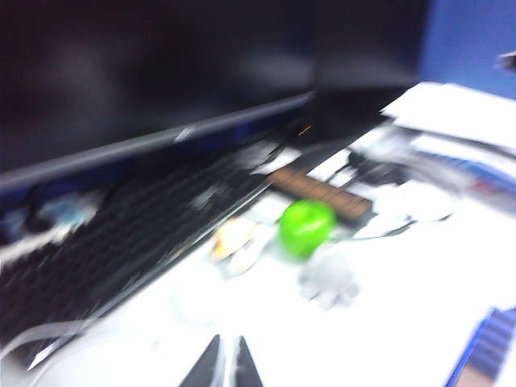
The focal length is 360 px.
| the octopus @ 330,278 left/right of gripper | Right |
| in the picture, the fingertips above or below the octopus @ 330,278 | Below |
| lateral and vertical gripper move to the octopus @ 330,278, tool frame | 8.6 centimetres right; 22.7 centimetres down |
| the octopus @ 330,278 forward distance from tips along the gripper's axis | 27.8 centimetres |
